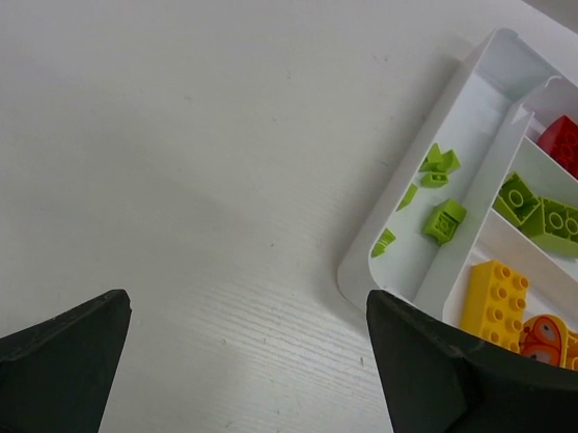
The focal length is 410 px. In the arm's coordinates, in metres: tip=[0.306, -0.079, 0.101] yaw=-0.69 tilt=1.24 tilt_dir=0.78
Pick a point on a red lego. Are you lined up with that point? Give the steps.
Red lego: at (565, 142)
Spot straight below the gripper: (213, 335)
Offset right in the picture ≈ 0.281 m
Offset up in the picture ≈ 0.163 m
Picture right, in the arm's axes = (cos(yaw), sin(yaw)) = (cos(-0.69), sin(-0.69)) = (0.771, -0.637)
Picture up, in the arm's axes = (-sin(yaw), cos(yaw)) = (0.637, 0.771)
Move = offset right * picture right + offset up * picture up = 0.281 * (0.771, -0.637) + 0.163 * (0.637, 0.771) = (0.320, -0.053) m
Goal = tip + move = (0.306, -0.079) + (0.320, -0.053) = (0.626, -0.132) m
Distance to move = sqrt(0.320^2 + (-0.053)^2) = 0.324 m
Lined up (within 0.02 m)? 0.324 >= 0.02, so no
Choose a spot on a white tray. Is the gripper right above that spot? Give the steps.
White tray: at (505, 93)
Spot straight below the gripper: (213, 335)
Offset right in the picture ≈ 0.252 m
Offset up in the picture ≈ 0.221 m
Picture right, in the arm's axes = (cos(yaw), sin(yaw)) = (cos(-0.69), sin(-0.69)) = (0.771, -0.637)
Picture up, in the arm's axes = (-sin(yaw), cos(yaw)) = (0.637, 0.771)
Move = offset right * picture right + offset up * picture up = 0.252 * (0.771, -0.637) + 0.221 * (0.637, 0.771) = (0.335, 0.010) m
Goal = tip + move = (0.306, -0.079) + (0.335, 0.010) = (0.641, -0.069) m
Distance to move = sqrt(0.335^2 + 0.010^2) = 0.335 m
Lined up (within 0.02 m)? 0.335 >= 0.02, so no
